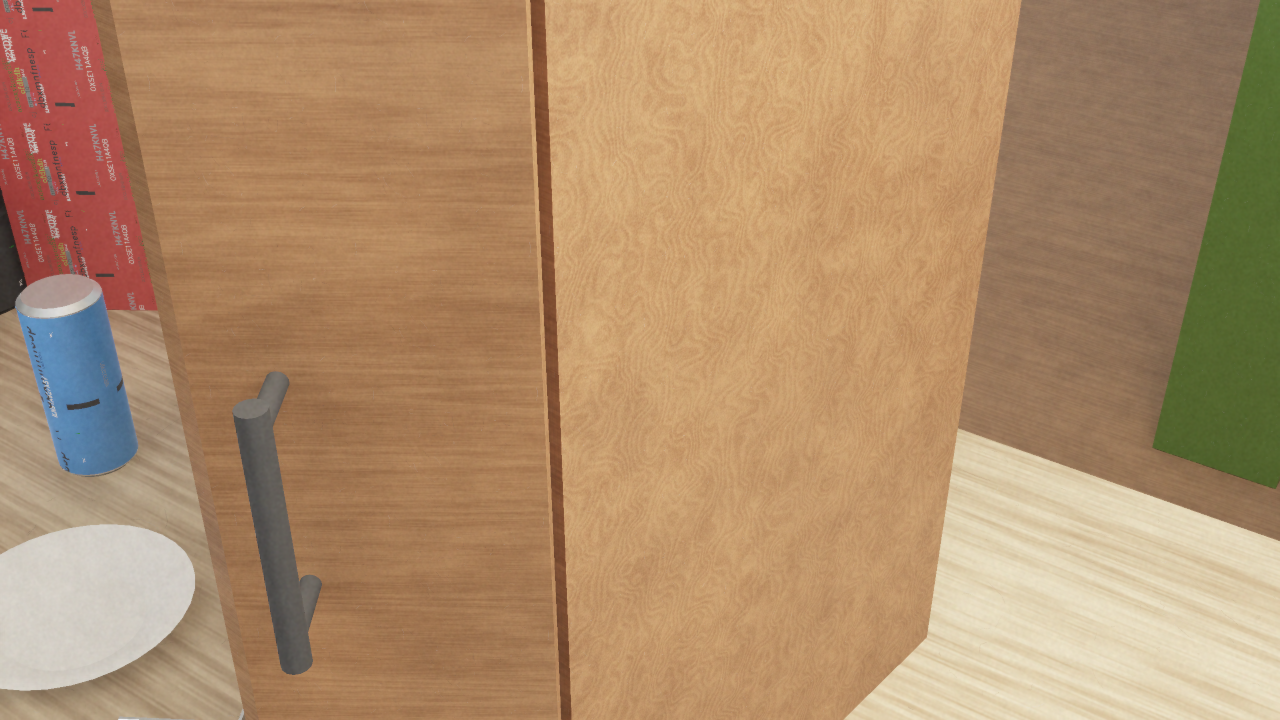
Looking through the camera, the plate at x=87, y=603 is about 85.9 cm away.
Measured from the camera, the closer of the surface at x=343, y=346 and the can at x=78, y=374 is the surface at x=343, y=346.
The camera depth at the surface at x=93, y=274 is 114.2 cm.
The distance between the lens and the surface at x=521, y=368 is 45.8 cm.
The range from the camera to the surface at x=651, y=667 is 59.6 cm.
The surface at x=548, y=646 has a depth from the camera of 52.5 cm.
The surface at x=811, y=26 sits 51.2 cm from the camera.
